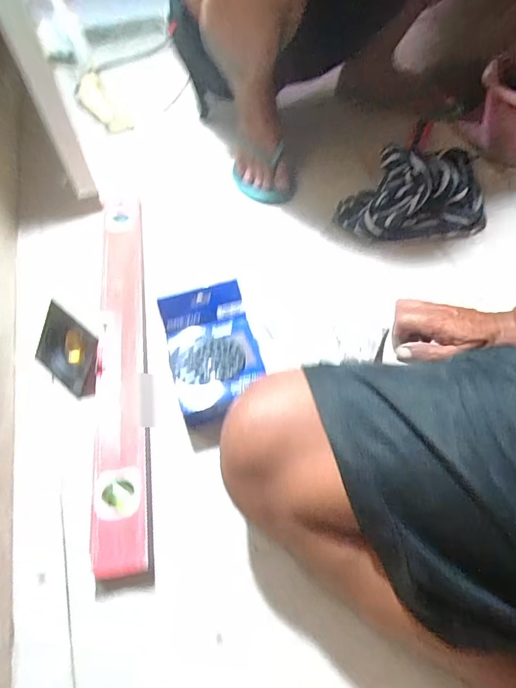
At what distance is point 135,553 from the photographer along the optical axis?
16.42 inches

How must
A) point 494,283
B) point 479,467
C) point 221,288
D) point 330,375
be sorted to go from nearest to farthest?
point 479,467 → point 330,375 → point 221,288 → point 494,283

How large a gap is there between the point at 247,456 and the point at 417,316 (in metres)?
0.256

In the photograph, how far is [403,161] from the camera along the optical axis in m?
0.665

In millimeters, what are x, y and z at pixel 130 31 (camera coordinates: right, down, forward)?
(-308, -755, 1015)

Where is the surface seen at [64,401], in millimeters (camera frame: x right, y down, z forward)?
(-247, 74, 539)

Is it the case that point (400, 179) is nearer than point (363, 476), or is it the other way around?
point (363, 476)

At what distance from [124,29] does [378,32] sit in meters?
0.620

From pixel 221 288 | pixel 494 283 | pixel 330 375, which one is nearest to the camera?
pixel 330 375

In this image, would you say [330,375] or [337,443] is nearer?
[337,443]

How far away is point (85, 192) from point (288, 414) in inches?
21.49

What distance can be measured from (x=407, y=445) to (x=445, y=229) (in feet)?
1.523

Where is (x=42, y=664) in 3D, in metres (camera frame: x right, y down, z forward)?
(-0.201, 0.299, 0.392)

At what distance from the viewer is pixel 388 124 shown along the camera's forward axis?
0.949m

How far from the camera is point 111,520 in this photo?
437 mm

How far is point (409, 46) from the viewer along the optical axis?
3.359 feet

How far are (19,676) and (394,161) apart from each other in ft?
2.624

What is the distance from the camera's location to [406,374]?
0.381 metres

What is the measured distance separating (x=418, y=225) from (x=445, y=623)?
1.766ft

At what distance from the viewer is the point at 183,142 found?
0.864m

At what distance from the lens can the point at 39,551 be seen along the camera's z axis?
1.451ft

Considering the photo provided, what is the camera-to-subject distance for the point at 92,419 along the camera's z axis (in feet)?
1.695

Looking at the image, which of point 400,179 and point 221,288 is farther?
point 400,179
